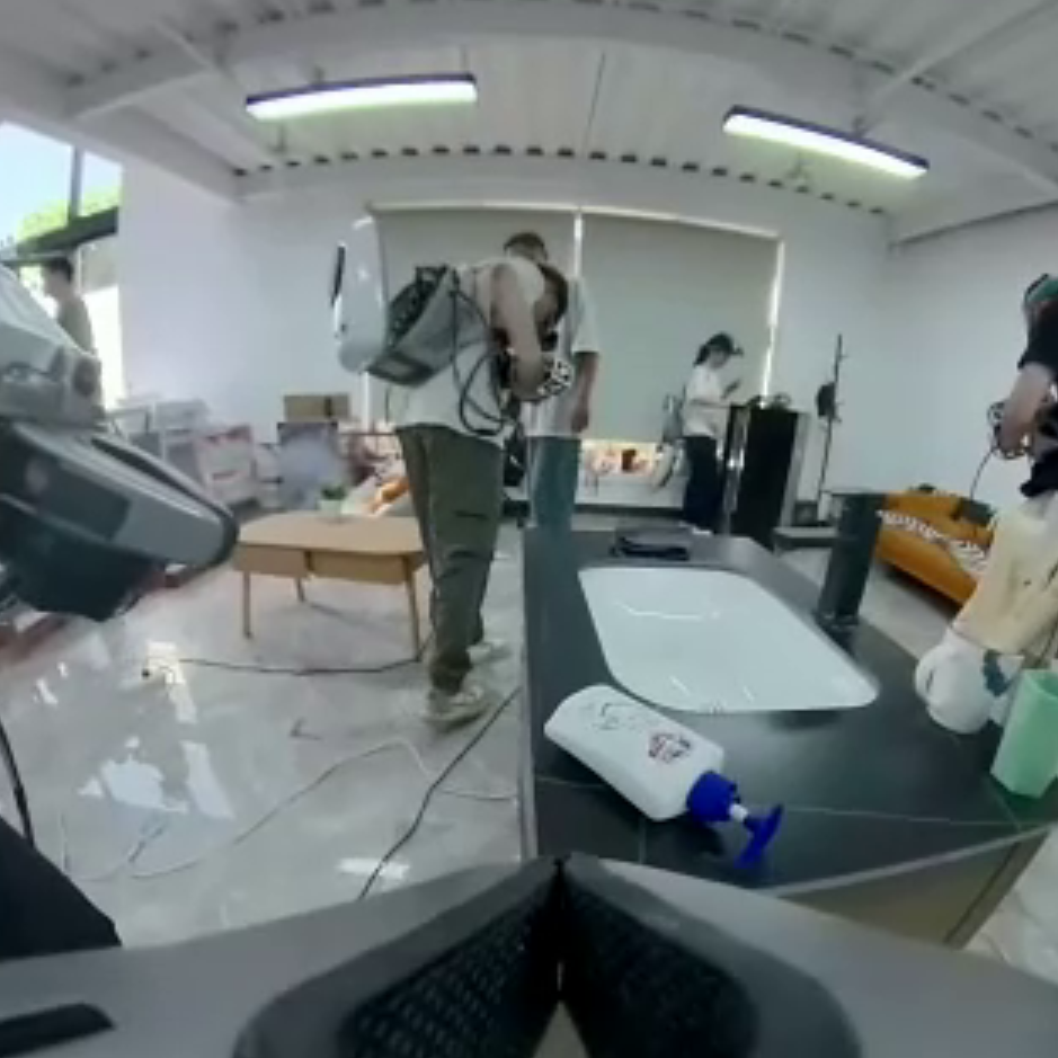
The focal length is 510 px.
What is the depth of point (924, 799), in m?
0.336
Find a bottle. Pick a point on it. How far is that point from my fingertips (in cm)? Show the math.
Where the fingertips would meet: at (537, 845), depth ≈ 10.7 cm
Bottle: at (657, 762), depth ≈ 31.8 cm
Ahead = object depth - fingertip depth = 31.8 - 10.7 = 21.1 cm
Right of the fingertips ≈ 6.4 cm
Down from the fingertips ≈ 4.8 cm
Total distance = √(ahead² + right² + down²) = √(21.1² + 6.4² + 4.8²) = 22.6 cm
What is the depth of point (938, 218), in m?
2.899
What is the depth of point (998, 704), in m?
0.393
